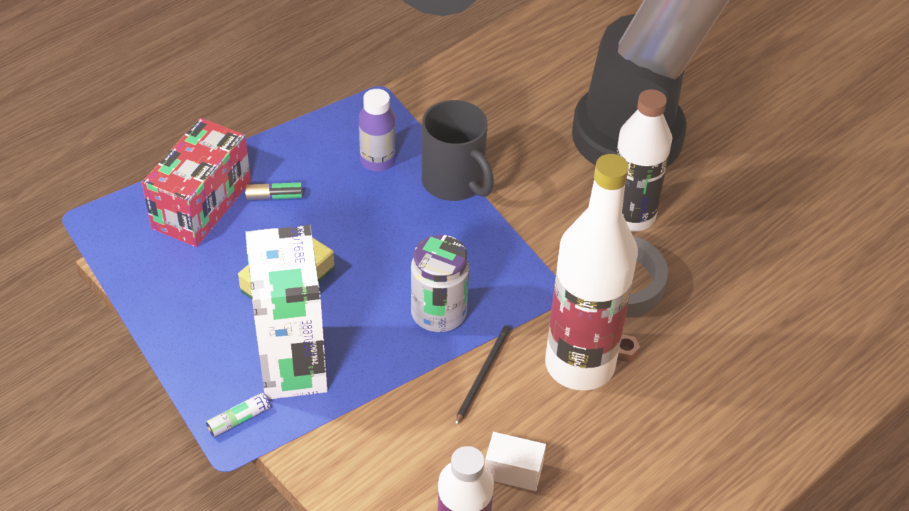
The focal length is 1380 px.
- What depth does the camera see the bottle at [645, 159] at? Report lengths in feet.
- 5.0 ft
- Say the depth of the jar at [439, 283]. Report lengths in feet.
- 4.7 ft
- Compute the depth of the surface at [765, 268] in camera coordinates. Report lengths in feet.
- 5.2 ft
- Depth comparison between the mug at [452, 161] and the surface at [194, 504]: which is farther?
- the surface at [194, 504]
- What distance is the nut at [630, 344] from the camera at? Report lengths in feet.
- 4.9 ft
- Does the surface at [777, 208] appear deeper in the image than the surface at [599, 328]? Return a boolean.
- true
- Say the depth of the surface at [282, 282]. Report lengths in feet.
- 4.4 ft
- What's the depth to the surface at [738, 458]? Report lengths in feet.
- 4.6 ft
